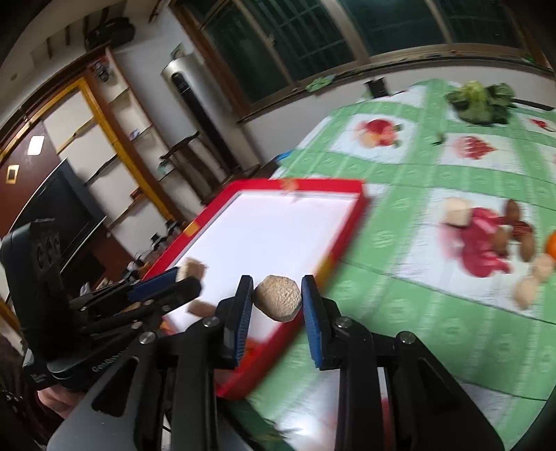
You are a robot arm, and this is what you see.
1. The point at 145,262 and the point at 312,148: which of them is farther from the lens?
the point at 145,262
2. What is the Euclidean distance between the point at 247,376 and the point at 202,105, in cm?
It's about 190.0 cm.
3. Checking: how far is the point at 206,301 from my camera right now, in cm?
I'd say 23.3 cm.
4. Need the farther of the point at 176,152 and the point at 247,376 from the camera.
The point at 176,152 lies farther out.
